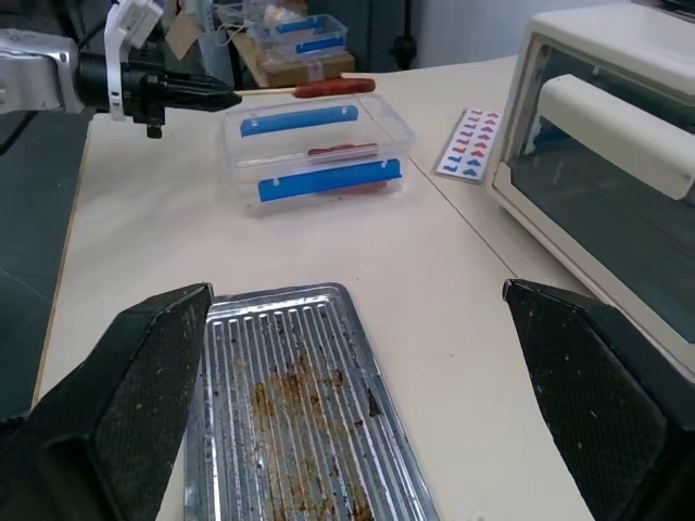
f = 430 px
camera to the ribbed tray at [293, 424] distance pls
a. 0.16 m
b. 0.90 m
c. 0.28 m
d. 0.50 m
c.
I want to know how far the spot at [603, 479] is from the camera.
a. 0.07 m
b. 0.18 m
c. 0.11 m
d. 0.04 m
a.
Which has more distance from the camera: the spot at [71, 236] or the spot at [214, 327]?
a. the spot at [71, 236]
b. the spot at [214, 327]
a.
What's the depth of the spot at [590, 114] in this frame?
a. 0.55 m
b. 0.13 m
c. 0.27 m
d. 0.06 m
c.
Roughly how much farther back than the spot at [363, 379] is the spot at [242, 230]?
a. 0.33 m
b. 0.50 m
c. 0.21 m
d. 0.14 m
d.
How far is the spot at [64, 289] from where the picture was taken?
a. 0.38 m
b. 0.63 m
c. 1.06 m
a.
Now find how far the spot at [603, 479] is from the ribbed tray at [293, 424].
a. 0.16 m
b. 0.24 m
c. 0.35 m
b.
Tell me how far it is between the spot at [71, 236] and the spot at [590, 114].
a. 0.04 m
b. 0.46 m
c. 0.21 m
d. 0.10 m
b.
